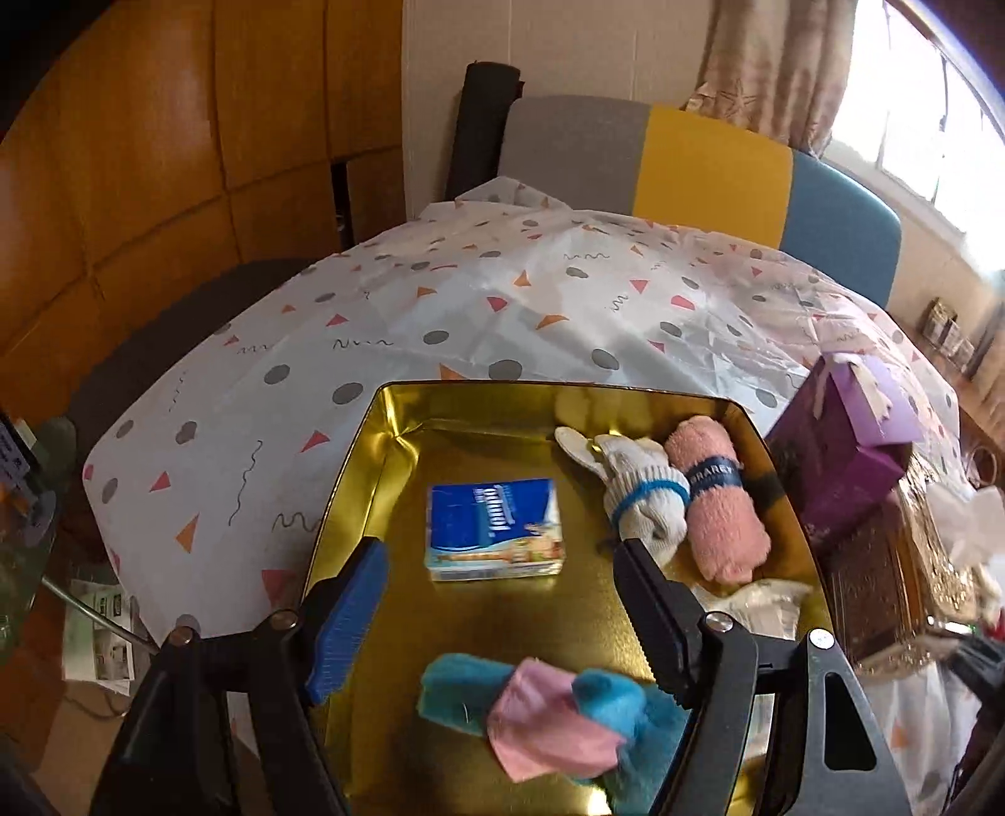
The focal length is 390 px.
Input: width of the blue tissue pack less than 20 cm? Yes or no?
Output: yes
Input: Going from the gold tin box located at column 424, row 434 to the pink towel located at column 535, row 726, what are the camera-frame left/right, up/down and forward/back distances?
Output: right 7.3 cm, down 11.9 cm and back 17.2 cm
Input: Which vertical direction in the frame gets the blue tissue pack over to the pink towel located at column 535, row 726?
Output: down
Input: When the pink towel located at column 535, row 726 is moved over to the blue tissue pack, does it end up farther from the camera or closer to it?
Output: farther
